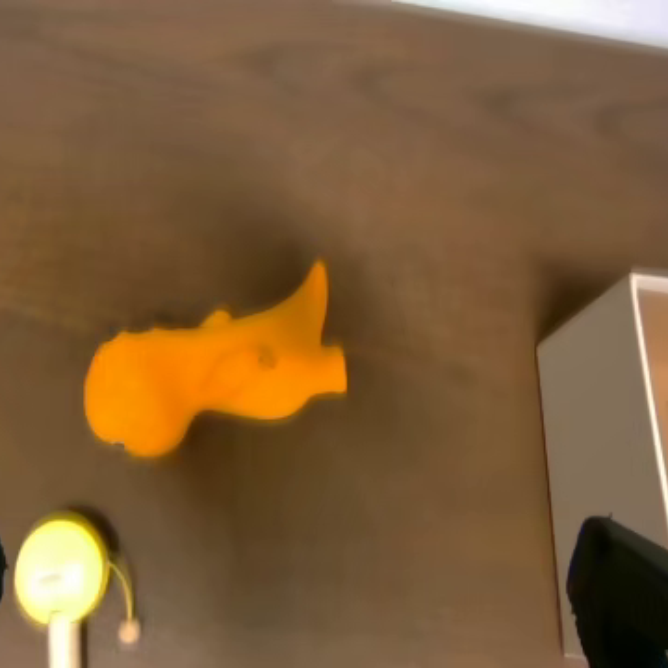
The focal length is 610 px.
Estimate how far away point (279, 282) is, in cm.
40.3
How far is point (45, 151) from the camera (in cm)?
42.6
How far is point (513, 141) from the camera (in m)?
0.475
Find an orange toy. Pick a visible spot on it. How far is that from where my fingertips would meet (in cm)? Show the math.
Where the fingertips would meet: pixel (271, 548), depth: about 9.5 cm
Orange toy: pixel (245, 368), depth: about 30.3 cm
Forward = object depth - fingertip depth = 30.3 - 9.5 = 20.8 cm
Right of the fingertips: about -1.5 cm
Down from the fingertips: about -1.7 cm
Distance = sqrt(forward^2 + right^2 + down^2) = sqrt(20.8^2 + (-1.5)^2 + (-1.7)^2) = 20.9 cm
